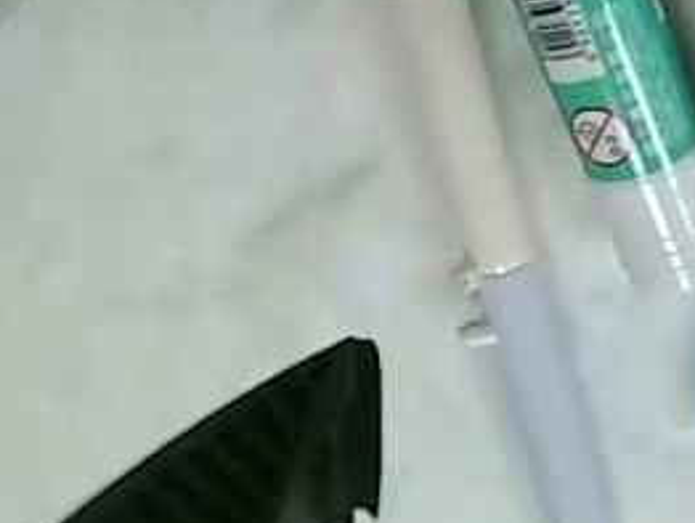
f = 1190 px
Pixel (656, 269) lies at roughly 7 inches from the camera.
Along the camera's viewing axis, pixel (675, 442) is 8 inches out.
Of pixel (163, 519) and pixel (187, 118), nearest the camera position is pixel (163, 519).
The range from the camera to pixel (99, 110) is 8 inches.
